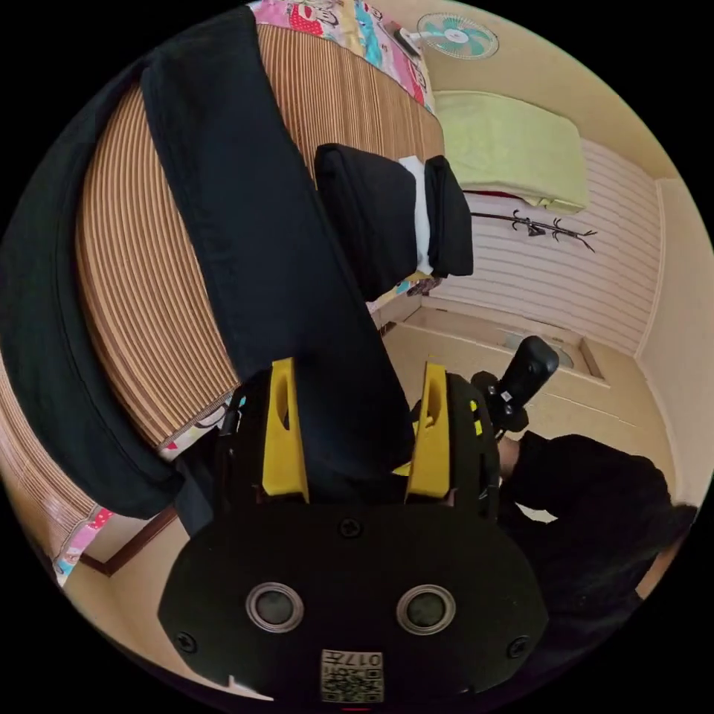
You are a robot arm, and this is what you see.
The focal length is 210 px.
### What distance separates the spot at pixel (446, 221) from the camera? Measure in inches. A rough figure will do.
16 inches

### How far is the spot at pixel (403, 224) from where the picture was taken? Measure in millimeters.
375 millimeters

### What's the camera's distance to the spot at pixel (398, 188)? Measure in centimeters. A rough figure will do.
31 centimeters

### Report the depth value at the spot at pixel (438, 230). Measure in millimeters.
423 millimeters

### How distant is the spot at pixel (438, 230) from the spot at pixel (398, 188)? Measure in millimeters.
160 millimeters

